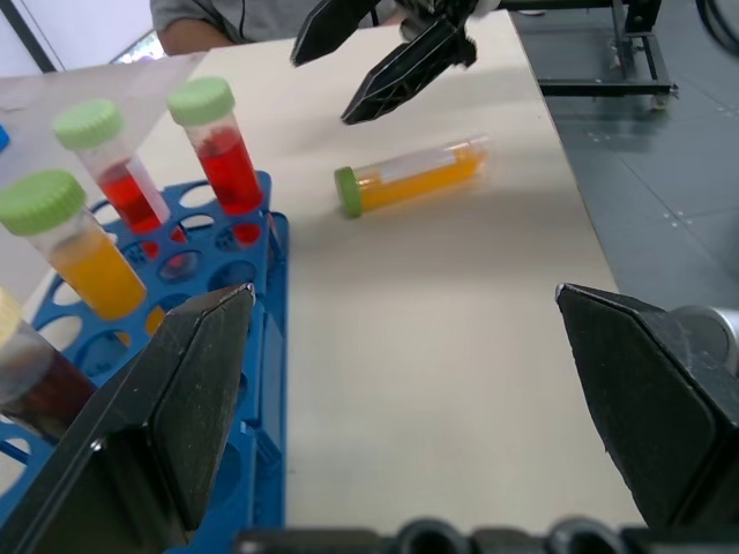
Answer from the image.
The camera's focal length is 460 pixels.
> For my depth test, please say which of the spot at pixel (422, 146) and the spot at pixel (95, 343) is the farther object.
The spot at pixel (422, 146)
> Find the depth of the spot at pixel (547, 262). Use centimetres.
26.8 centimetres
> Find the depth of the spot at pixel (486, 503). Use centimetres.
18.4 centimetres
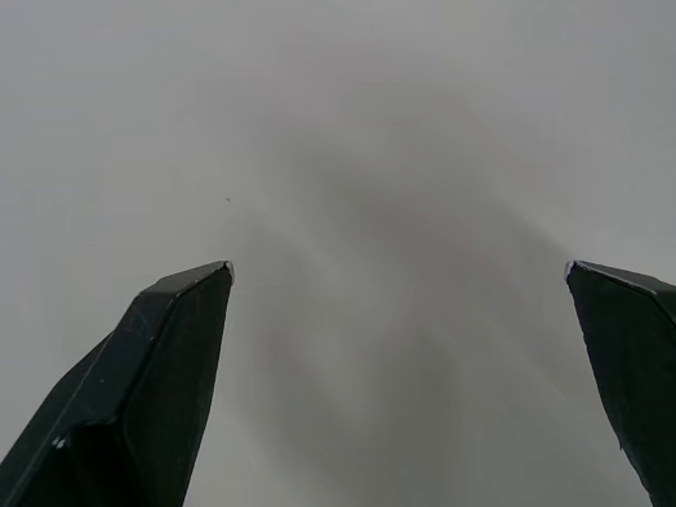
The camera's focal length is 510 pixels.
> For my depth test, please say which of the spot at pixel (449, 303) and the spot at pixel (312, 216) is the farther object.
The spot at pixel (312, 216)
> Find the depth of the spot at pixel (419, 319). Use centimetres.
13.1 centimetres
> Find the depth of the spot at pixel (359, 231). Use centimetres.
14.5 centimetres
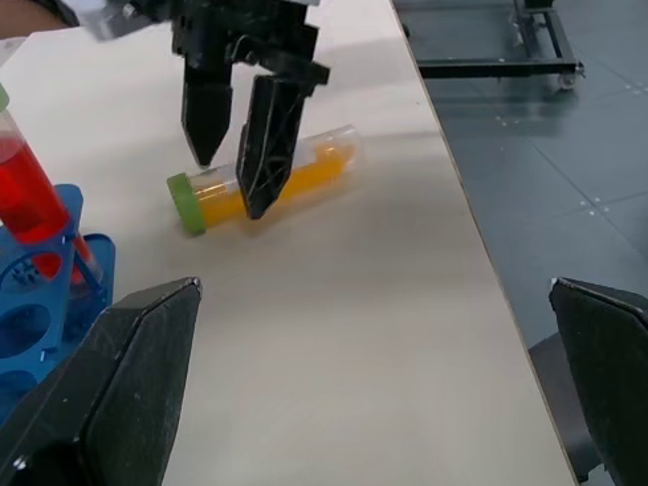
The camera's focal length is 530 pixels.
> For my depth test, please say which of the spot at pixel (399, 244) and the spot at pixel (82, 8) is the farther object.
The spot at pixel (399, 244)
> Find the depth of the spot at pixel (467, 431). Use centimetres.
19.3 centimetres
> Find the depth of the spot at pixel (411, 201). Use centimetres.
29.7 centimetres
